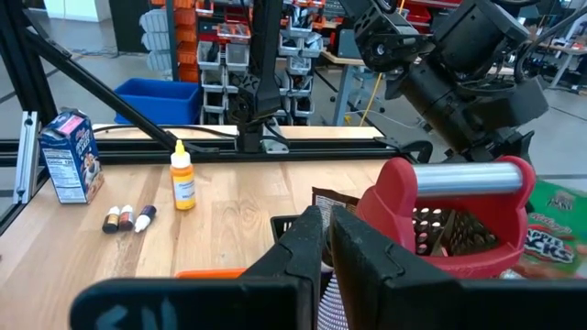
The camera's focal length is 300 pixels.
If you measured the blue carton located at (66, 138) with a tape, what would you get along its longest side?
1: 0.14 m
2: 0.08 m
=> 1: 0.14 m
